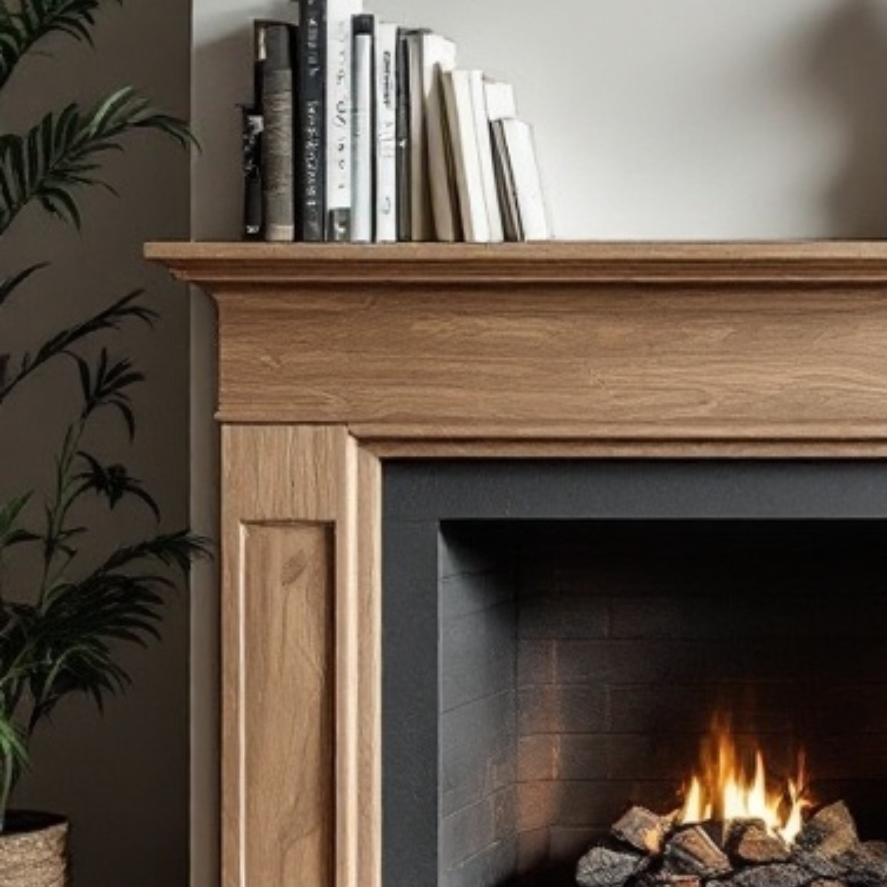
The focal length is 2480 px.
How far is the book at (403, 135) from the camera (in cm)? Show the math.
Edge pixels: (401, 28), (405, 242)
Physical span ≈ 29.9 cm
Span in the image = √((405 − 401)² + (242 − 28)²) = 214 px
Depth = focal length × physical span ÷ span in the image = 2480 × 29.9 ÷ 214 = 346.5 cm
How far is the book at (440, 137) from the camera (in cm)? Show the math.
Edge pixels: (438, 35), (442, 243)
Physical span ≈ 28.8 cm
Span in the image = √((442 − 438)² + (243 − 35)²) = 208 px
Depth = focal length × physical span ÷ span in the image = 2480 × 28.8 ÷ 208 = 343.4 cm
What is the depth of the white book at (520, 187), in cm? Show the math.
Edge pixels: (512, 115), (528, 243)
Physical span ≈ 17.7 cm
Span in the image = √((528 − 512)² + (243 − 115)²) = 129 px
Depth = focal length × physical span ÷ span in the image = 2480 × 17.7 ÷ 129 = 340.3 cm
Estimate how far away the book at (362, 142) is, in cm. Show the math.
Edge pixels: (362, 13), (362, 242)
Physical span ≈ 31.5 cm
Span in the image = 242 − 13 = 229 px
Depth = focal length × physical span ÷ span in the image = 2480 × 31.5 ÷ 229 = 341.1 cm
